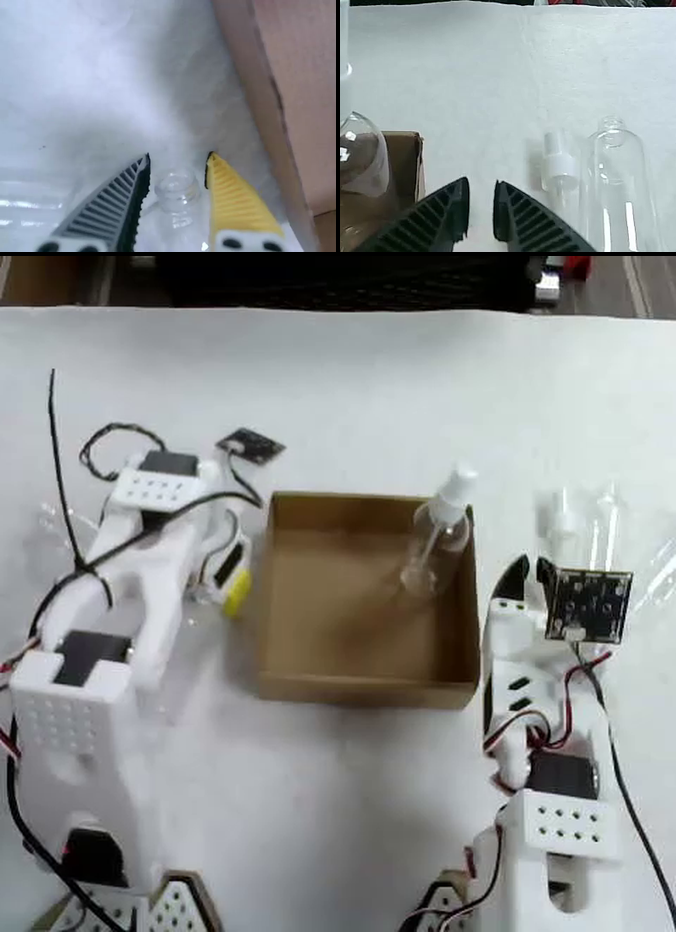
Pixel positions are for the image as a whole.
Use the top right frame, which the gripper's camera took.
For this image, determine the depth of the point at 621,215. Give it in mm.
244 mm
Measure how far the point at 611,83 and the point at 657,173 are from each other. Give it in mm.
99 mm
does the point at 611,83 sit closer to the lens than the empty bottle at 618,194 does
True or false?
false
